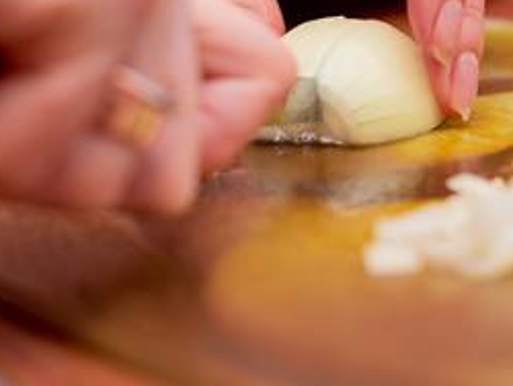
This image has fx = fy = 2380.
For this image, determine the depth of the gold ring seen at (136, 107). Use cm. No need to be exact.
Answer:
Estimated at 52 cm.
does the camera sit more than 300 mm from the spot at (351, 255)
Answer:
yes
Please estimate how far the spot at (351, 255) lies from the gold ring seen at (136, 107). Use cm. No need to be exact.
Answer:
Approximately 8 cm.
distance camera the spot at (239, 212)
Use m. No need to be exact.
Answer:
It's about 0.60 m away.
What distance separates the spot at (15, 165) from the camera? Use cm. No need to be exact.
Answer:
51 cm or so.
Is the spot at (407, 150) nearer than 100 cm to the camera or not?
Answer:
yes
